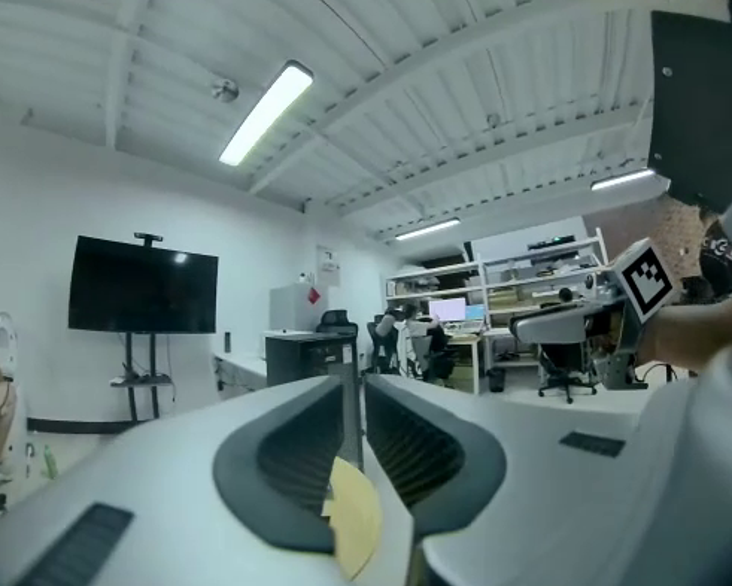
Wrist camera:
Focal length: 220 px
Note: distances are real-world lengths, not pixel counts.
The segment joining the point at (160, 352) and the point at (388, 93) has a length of 4.95 m.
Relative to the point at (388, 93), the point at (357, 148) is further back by 1.49 m.
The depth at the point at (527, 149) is 3.23 m.
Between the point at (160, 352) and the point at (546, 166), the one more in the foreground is the point at (160, 352).
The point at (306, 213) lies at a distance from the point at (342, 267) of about 1.74 m.
